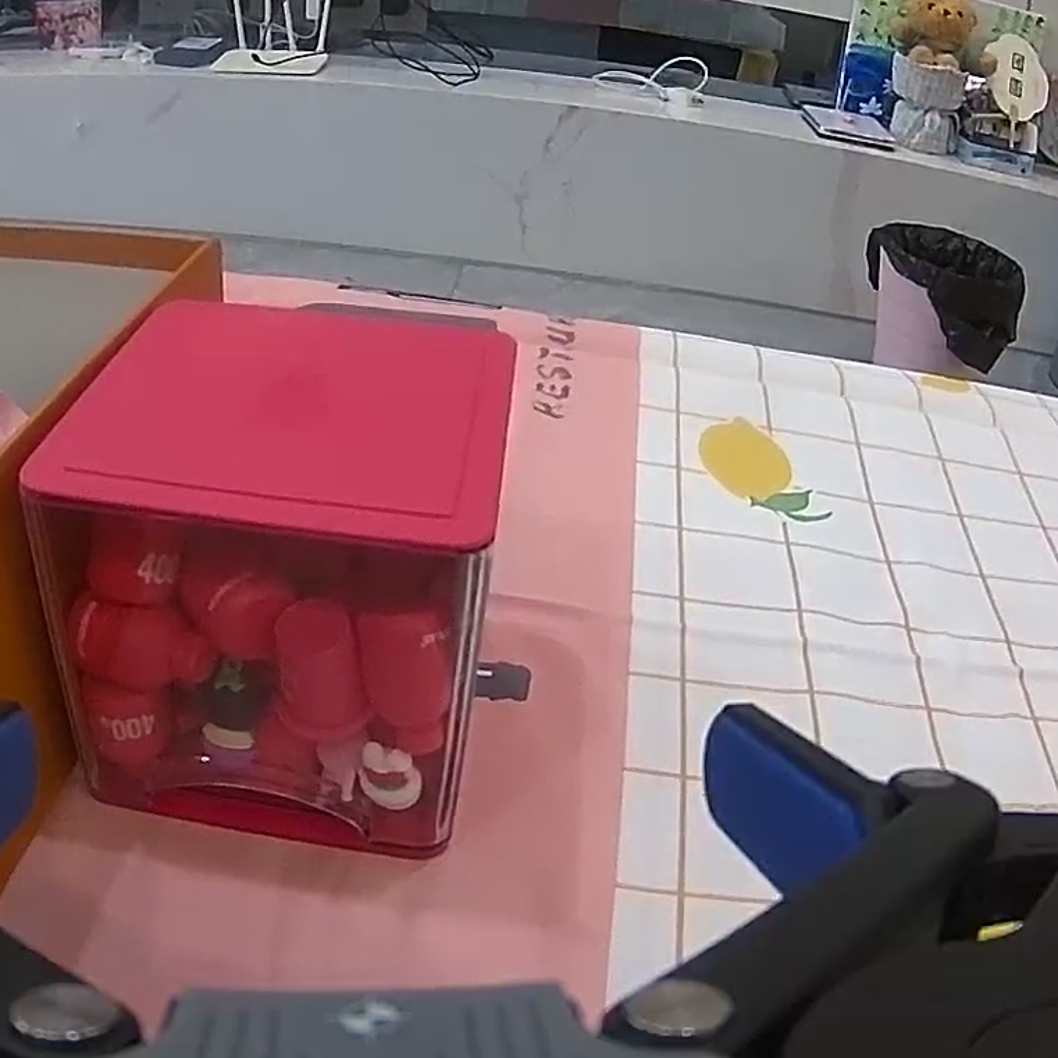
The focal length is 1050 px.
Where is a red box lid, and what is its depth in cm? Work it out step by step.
Location: (356, 426)
Edge pixels: (82, 394), (504, 442)
Apparent size = √((504 - 82)² + (442 - 394)²) = 425 px
True size ≈ 11.7 cm
Distance from the camera = focal length · true size / apparent size = 1050 · 11.7 / 425 = 28.9 cm
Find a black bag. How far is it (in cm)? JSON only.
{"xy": [973, 281], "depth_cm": 126.7}
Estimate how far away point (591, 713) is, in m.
0.348
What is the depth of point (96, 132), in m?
1.817
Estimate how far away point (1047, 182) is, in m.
1.522
